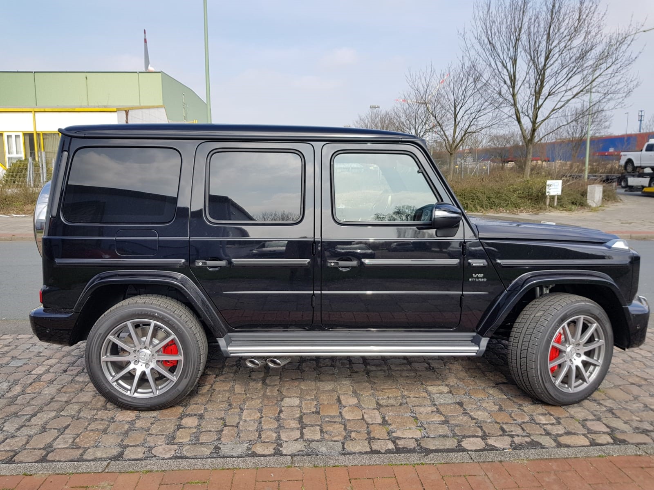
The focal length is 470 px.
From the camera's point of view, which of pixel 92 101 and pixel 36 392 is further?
pixel 92 101

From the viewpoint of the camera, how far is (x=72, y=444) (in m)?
2.93

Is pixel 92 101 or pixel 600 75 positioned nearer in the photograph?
pixel 600 75

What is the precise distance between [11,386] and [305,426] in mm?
2430

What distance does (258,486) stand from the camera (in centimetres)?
254

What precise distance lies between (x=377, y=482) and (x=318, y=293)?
1278 millimetres

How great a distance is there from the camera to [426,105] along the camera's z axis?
2247 cm

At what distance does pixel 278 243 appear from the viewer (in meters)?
3.31

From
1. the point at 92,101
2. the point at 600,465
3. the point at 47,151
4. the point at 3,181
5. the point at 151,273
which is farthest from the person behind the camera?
the point at 92,101

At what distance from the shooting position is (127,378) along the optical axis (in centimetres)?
339

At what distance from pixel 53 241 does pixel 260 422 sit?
189 centimetres

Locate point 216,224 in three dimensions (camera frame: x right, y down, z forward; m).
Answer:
(-0.78, -0.14, 3.33)

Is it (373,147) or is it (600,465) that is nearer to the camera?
(600,465)

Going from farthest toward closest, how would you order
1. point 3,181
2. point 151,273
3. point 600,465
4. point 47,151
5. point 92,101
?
point 92,101
point 47,151
point 3,181
point 151,273
point 600,465

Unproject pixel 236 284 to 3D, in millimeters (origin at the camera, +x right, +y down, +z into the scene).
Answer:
(-638, 279, 3326)

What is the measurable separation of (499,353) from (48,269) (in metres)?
3.85

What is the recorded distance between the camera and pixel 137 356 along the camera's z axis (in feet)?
10.8

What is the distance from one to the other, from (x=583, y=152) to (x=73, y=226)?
1370 inches

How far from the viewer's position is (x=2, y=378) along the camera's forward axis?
12.7 feet

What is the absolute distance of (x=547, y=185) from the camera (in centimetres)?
1805

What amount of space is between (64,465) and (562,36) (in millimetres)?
20781

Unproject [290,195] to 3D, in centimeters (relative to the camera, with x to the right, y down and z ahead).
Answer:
(-27, -35, 340)

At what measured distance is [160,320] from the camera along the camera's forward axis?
3240 millimetres
